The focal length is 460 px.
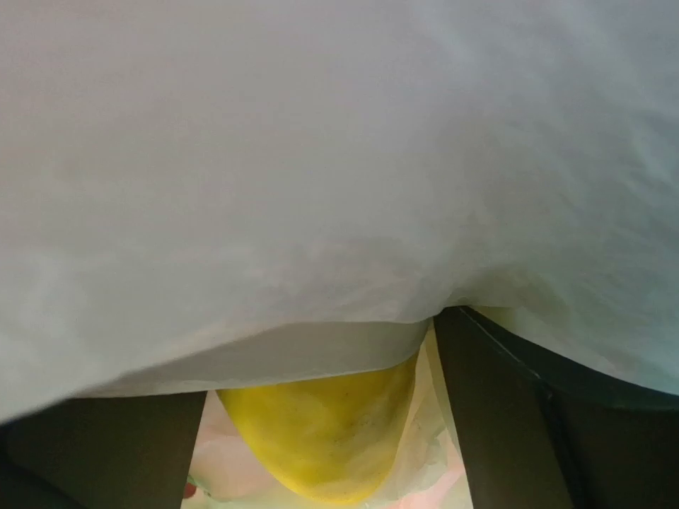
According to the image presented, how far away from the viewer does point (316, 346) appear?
4.33 inches

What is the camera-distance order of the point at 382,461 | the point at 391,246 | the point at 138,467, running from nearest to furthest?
1. the point at 138,467
2. the point at 391,246
3. the point at 382,461

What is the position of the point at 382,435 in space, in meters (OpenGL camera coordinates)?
(0.012, -0.050, -0.126)

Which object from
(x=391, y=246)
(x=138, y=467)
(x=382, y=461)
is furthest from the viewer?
(x=382, y=461)

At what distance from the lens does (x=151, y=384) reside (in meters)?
0.088

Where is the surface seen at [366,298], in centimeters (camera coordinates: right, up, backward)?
(0.6, -1.0, -10.8)

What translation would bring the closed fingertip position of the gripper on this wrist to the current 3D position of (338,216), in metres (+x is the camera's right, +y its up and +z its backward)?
(0.004, 0.025, 0.052)

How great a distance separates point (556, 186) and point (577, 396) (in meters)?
0.054

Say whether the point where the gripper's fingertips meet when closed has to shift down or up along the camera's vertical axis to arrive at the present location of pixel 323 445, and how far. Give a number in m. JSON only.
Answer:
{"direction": "down", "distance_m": 0.033}

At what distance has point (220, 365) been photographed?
0.108 meters

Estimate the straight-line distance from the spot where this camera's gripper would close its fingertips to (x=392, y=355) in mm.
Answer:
37

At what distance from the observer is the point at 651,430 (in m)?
0.048

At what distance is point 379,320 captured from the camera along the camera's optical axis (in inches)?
4.45

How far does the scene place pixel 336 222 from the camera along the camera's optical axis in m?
0.098

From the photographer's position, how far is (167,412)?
0.095 m

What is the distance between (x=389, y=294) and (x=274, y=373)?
3.4 centimetres

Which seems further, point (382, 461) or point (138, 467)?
point (382, 461)

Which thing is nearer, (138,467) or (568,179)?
(138,467)

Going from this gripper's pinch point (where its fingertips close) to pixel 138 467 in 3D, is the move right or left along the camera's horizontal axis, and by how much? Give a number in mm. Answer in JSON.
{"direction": "left", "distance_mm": 32}

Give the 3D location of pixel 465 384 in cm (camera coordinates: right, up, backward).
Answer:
(3.0, -3.1, -10.9)

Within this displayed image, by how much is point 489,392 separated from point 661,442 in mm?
46

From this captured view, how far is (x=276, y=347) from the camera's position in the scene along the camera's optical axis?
108mm

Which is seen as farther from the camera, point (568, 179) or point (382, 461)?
point (382, 461)

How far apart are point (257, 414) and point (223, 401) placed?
0.012 metres

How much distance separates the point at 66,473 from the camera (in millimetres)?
61

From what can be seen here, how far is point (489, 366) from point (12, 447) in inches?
3.21

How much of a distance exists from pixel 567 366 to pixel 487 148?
0.048 m
